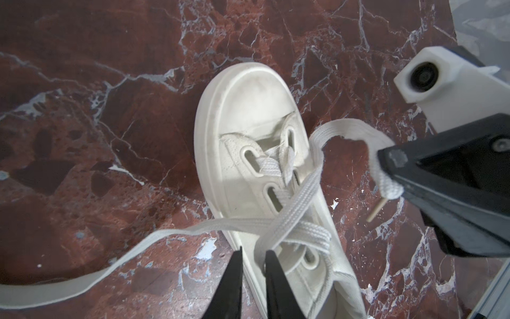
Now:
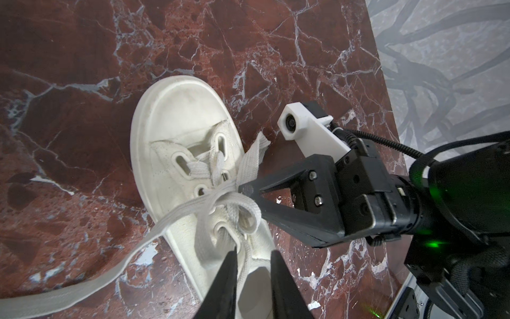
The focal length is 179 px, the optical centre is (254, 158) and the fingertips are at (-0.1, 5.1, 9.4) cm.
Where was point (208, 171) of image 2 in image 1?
[279, 168]
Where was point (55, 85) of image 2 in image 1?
[129, 76]
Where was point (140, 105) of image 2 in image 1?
[208, 95]
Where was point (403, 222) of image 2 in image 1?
out of view
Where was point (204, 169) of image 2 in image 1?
[275, 167]
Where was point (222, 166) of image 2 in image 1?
[293, 162]
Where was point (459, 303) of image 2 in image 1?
out of view
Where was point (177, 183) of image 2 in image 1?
[245, 180]
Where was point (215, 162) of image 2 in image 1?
[286, 158]
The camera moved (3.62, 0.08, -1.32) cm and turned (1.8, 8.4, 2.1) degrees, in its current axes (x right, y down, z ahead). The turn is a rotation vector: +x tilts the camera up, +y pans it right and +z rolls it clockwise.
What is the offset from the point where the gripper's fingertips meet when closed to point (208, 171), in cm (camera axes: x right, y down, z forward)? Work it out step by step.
In image 1: (279, 168)
Lens distortion: small
With the camera's turn undone = (279, 168) rotated by (-1.8, -8.4, -2.1) degrees = (253, 173)
Parallax in x = 253 - 208 = 45 px
Pixels from centre = 253 - 254 = -1 px
Depth = (focal length * move right - pixels from centre * move ahead) / parallax = (179 * 3.62 - (-1) * (-1.32)) / 45 = (647.98 - 1.32) / 45 = 646.66 / 45 = 14.4 cm
Right of the camera = (x - centre x) * depth / focal length = (208 - 254) * 14.4 / 179 = -3.7 cm
Down from the camera = (y - centre y) * depth / focal length = (171 - 158) * 14.4 / 179 = 1.0 cm
From the fingertips = (right, down, depth) - fingertips = (-3.7, 1.0, 14.4) - (-0.1, 5.1, 9.4) = (-3.6, -4.1, 5.0) cm
Between the fingers? no
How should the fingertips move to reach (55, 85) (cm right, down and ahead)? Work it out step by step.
In image 1: (129, 76)
Lens distortion: small
With the camera's turn undone = (129, 76) rotated by (-1.8, -8.4, -2.1) degrees = (84, 78)
Parallax in x = 84 - 55 = 29 px
Pixels from centre = 84 - 254 = -170 px
Depth = (focal length * move right - pixels from centre * move ahead) / parallax = (179 * 3.62 - (-170) * (-1.32)) / 29 = (647.98 - 224.4) / 29 = 423.58 / 29 = 14.6 cm
Right of the camera: about -16.2 cm
Down from the camera: about -5.6 cm
From the fingertips = (right, down, depth) - fingertips = (-16.2, -5.6, 14.6) - (-0.1, 5.1, 9.4) = (-16.1, -10.7, 5.2) cm
Between the fingers? no
